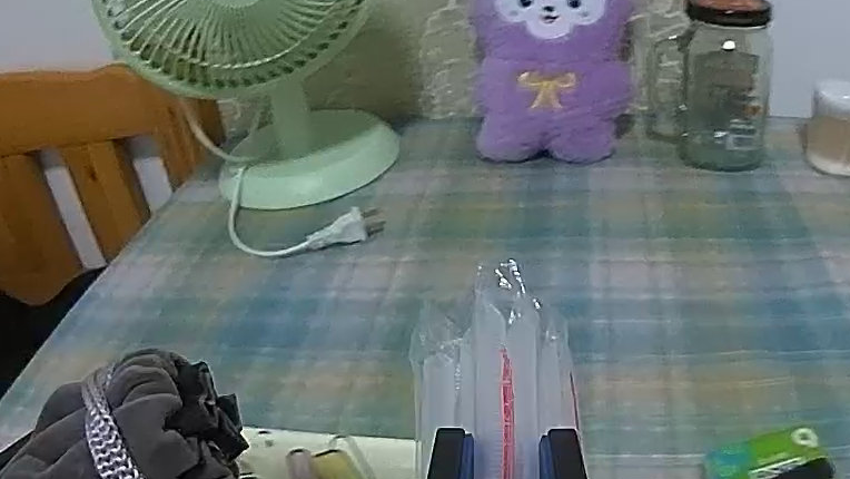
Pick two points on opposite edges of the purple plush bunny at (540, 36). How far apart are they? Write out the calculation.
True size ≈ 12.2 cm
Opposite edges: (478, 37), (622, 35)
Size in pixels = √((622 − 478)² + (37 − 35)²) = 144 px
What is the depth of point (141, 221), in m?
0.770
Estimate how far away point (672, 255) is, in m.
0.459
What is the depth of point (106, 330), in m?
0.436
